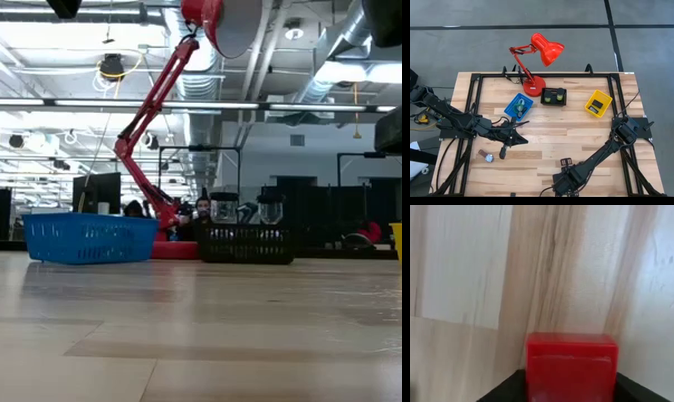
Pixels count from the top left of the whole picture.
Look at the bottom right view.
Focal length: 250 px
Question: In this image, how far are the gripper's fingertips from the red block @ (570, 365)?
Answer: 0.026 m

